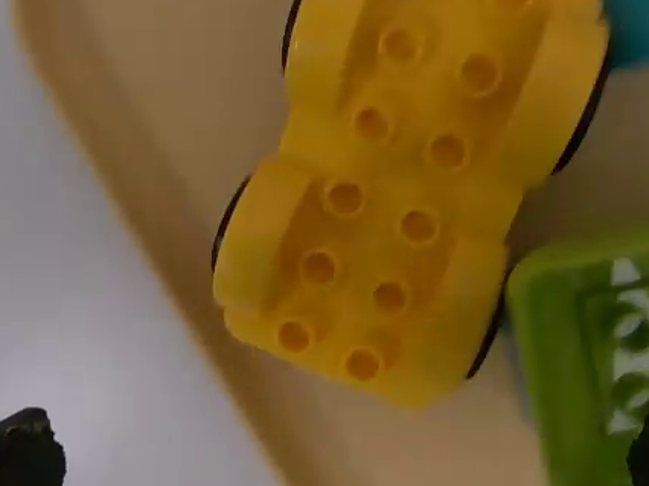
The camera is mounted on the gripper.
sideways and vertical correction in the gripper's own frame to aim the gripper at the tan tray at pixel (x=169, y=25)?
left: 1.7 in, then up: 2.1 in
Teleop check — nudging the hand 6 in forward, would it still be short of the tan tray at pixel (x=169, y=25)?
no
